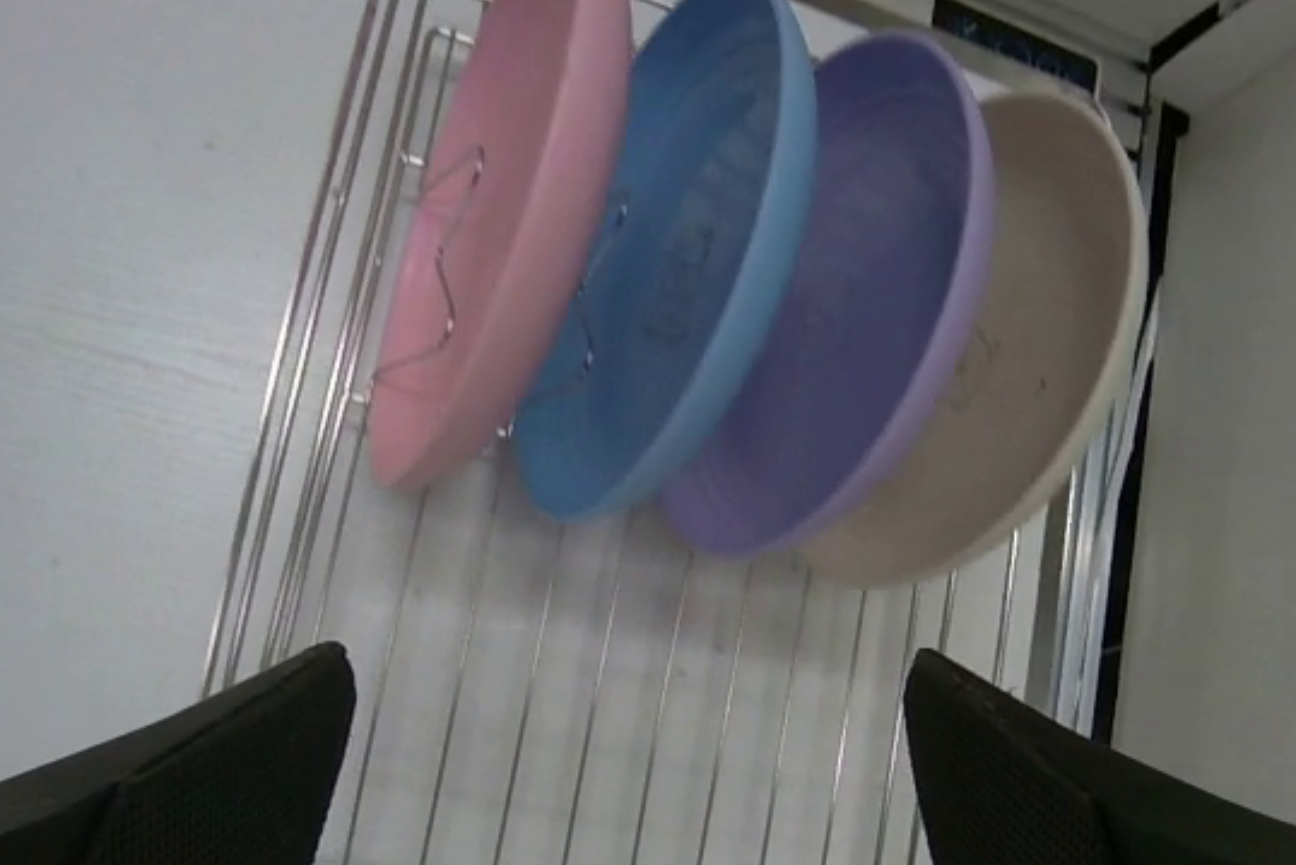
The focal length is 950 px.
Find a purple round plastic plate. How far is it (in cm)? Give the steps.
Pixel: (866, 345)
Edges: (767, 547), (947, 57)
Size in pixels = √((947 - 767)² + (547 - 57)²) = 522 px
Actual size ≈ 16.6 cm
Depth = focal length × actual size / size in pixels = 950 × 16.6 / 522 = 30.2 cm
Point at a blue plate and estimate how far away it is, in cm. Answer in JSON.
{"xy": [694, 251], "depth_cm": 33.8}
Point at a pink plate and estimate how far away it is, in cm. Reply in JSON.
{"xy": [458, 372], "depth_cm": 25.8}
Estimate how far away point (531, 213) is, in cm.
23.7
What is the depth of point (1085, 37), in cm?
55.5
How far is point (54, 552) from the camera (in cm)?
37.6
